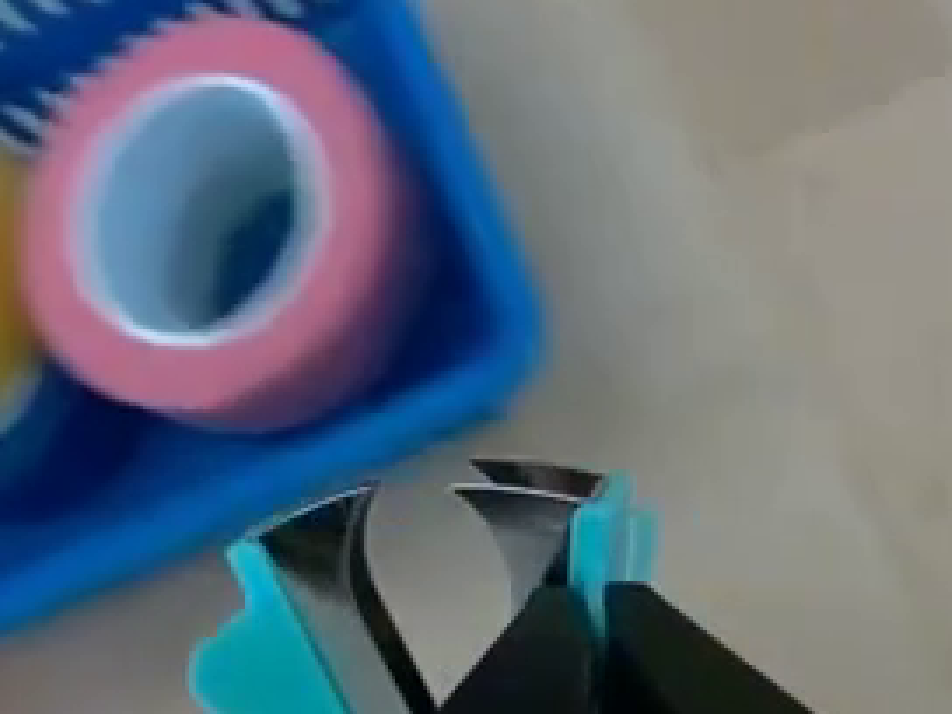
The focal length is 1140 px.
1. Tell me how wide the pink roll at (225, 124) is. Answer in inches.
2.5in
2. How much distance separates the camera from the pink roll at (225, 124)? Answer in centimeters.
17.9cm
